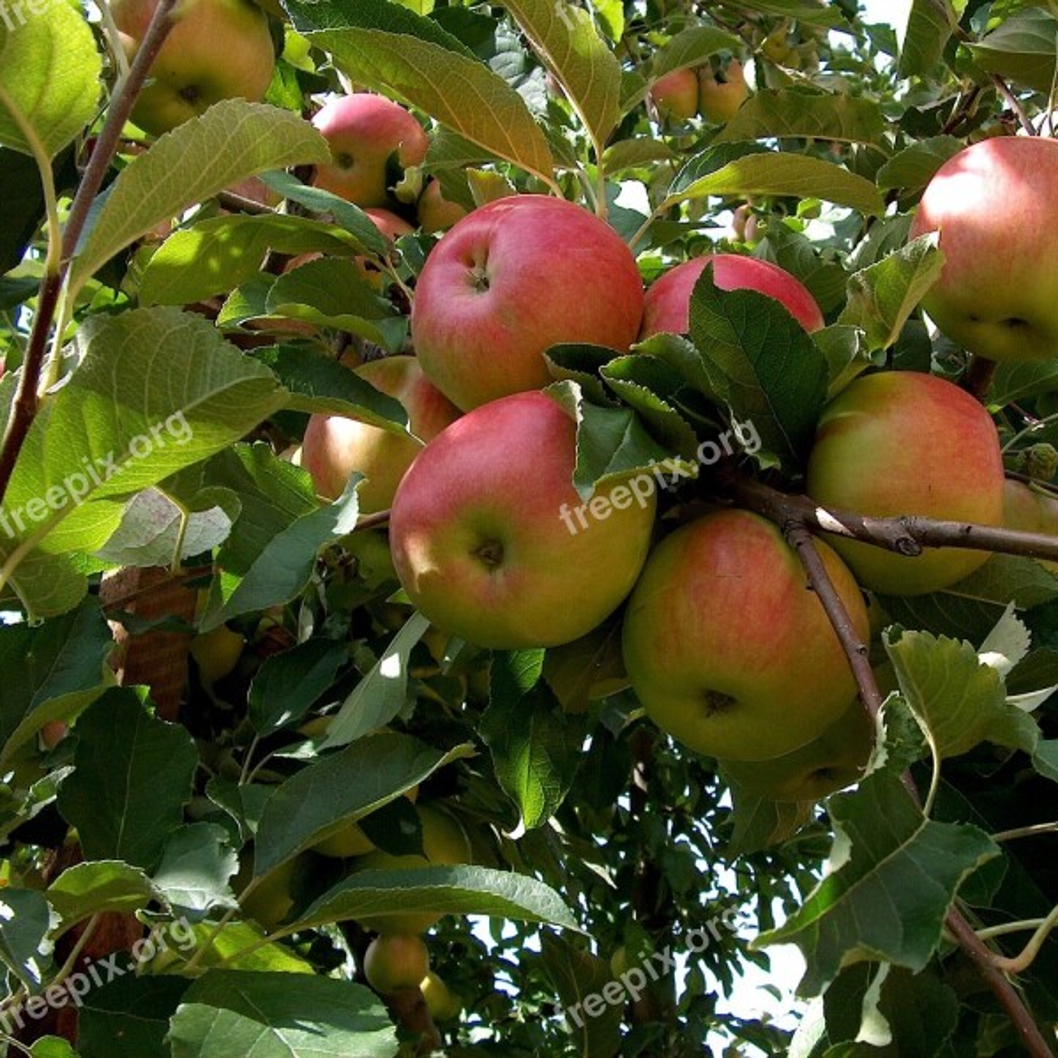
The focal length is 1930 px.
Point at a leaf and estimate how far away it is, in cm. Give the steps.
Position in the image: (438, 898)
Edge pixels: (318, 898), (566, 905)
Apparent span = √((566 − 318)² + (905 − 898)²) = 248 px
Actual span ≈ 8.5 cm
Depth = focal length × actual span ÷ apparent span = 1930 × 8.5 ÷ 248 = 66.1 cm
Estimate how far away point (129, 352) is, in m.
0.61
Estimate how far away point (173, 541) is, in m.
0.78
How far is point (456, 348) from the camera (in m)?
0.75
